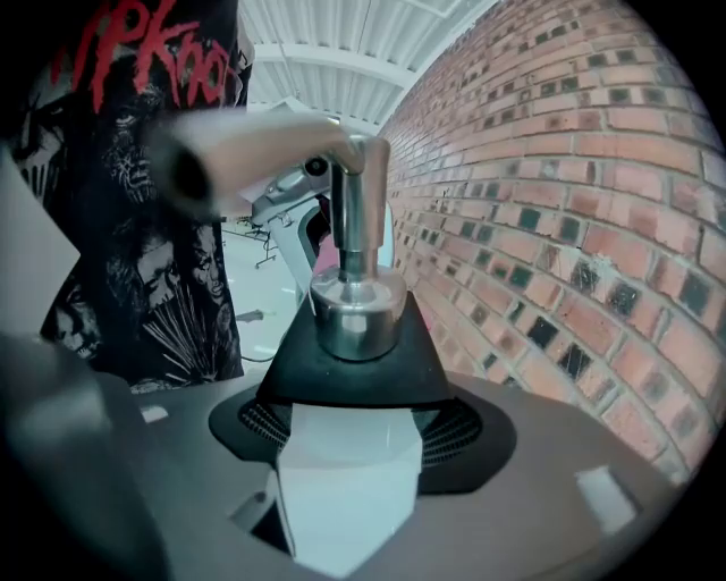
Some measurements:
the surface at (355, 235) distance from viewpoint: 58 millimetres
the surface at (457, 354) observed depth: 400 millimetres
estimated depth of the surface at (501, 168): 320 millimetres
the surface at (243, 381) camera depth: 66 millimetres
